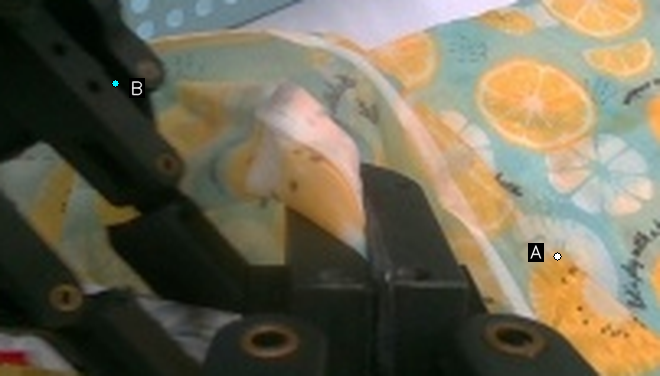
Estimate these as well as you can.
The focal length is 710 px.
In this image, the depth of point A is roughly 268 millimeters.
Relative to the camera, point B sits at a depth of 158 millimeters.
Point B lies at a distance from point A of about 179 millimeters.
